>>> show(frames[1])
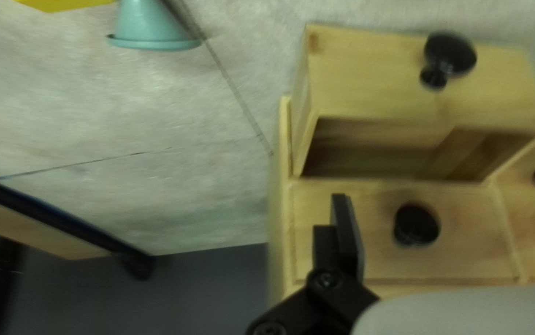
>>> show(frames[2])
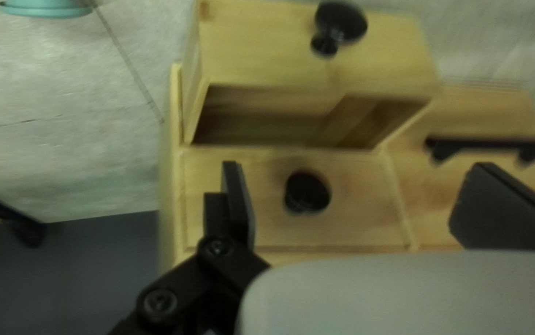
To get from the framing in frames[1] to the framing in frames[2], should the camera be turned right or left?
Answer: Right.
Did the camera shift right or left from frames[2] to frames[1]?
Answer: Left.
